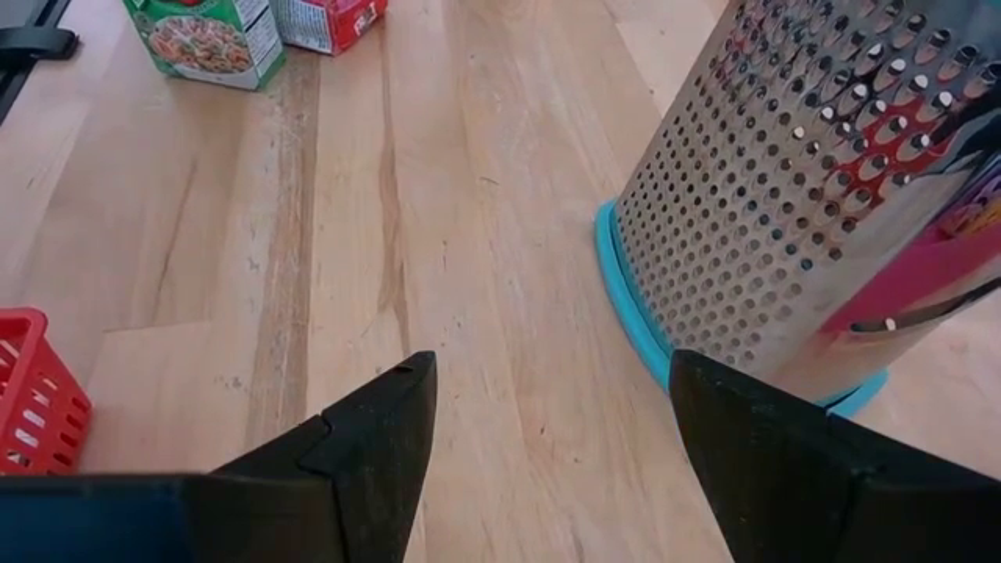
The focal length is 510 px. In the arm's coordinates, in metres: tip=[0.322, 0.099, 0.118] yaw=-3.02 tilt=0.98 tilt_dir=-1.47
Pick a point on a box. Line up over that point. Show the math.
Box: at (210, 38)
Spot straight below the gripper: (520, 500)
Offset right in the picture ≈ -0.192 m
Offset up in the picture ≈ 0.257 m
Picture right, in the arm's axes = (cos(yaw), sin(yaw)) = (cos(-3.02), sin(-3.02)) = (-0.993, -0.121)
Picture up, in the arm's axes = (-sin(yaw), cos(yaw)) = (0.121, -0.993)
Move = offset right * picture right + offset up * picture up = -0.192 * (-0.993, -0.121) + 0.257 * (0.121, -0.993) = (0.222, -0.232) m
Goal = tip + move = (0.322, 0.099) + (0.222, -0.232) = (0.544, -0.133) m
Distance to move = sqrt(0.222^2 + (-0.232)^2) = 0.321 m
Already lined up (within 0.02 m)? 0.321 >= 0.02, so no
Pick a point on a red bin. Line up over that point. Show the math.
Red bin: at (43, 399)
Spot straight below the gripper: (520, 500)
Offset right in the picture ≈ -0.171 m
Offset up in the picture ≈ 0.020 m
Picture right, in the arm's axes = (cos(yaw), sin(yaw)) = (cos(-3.02), sin(-3.02)) = (-0.993, -0.121)
Picture up, in the arm's axes = (-sin(yaw), cos(yaw)) = (0.121, -0.993)
Move = offset right * picture right + offset up * picture up = -0.171 * (-0.993, -0.121) + 0.020 * (0.121, -0.993) = (0.172, 0.001) m
Goal = tip + move = (0.322, 0.099) + (0.172, 0.001) = (0.494, 0.100) m
Distance to move = sqrt(0.172^2 + 0.001^2) = 0.172 m
Already lined up (within 0.02 m)? 0.172 >= 0.02, so no
